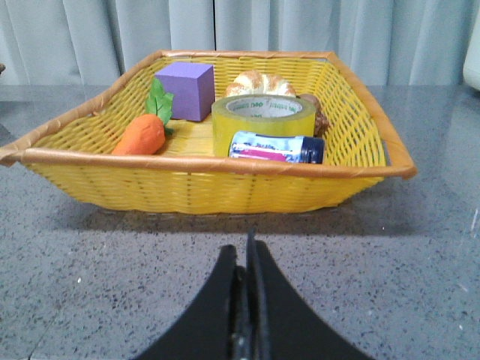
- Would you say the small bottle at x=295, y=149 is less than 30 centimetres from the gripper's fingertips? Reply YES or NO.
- YES
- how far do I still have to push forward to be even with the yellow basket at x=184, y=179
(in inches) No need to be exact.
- ~6 inches
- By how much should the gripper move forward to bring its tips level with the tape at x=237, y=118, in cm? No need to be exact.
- ~25 centimetres
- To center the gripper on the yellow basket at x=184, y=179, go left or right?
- left
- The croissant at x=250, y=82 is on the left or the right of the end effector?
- right
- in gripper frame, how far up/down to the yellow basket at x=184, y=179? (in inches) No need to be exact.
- down: 1 inch
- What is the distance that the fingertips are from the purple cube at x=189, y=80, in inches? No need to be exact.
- ~15 inches
